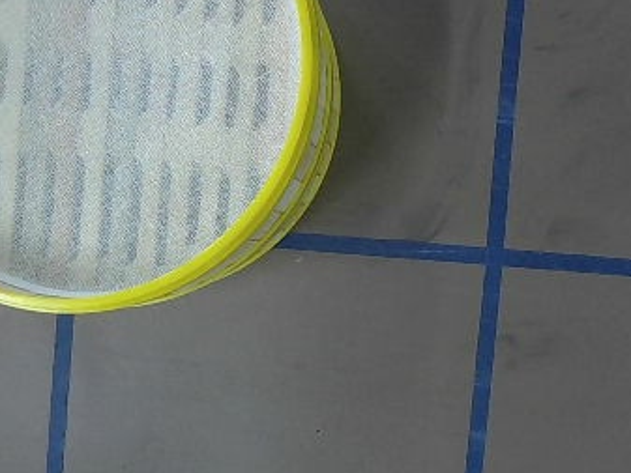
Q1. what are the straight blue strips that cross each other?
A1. they look like blue tape

Q2. I'd like the distance from the camera to the surface at x=416, y=272. Measure in centimetres.
A2. 49.1 centimetres

Q3. What is the depth value of the surface at x=362, y=445? Measure in centimetres.
A3. 49.6 centimetres

Q4. Tell me how far into the scene the point @ x=75, y=86 sits, measured from the camera. Measure in centimetres.
A4. 42.3 centimetres

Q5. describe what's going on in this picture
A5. a round object with a bright yellow rim and a pale, speckled top with rows of bluish-grey dashes fills the upper left, partly cut off by the frame. it's on or above a plain grey surface marked with blue lines that cross like a grid. the rest of the surface looks mostly empty, with a few faint smudges.

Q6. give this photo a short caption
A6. round yellow-rimmed object on a taped grey surface

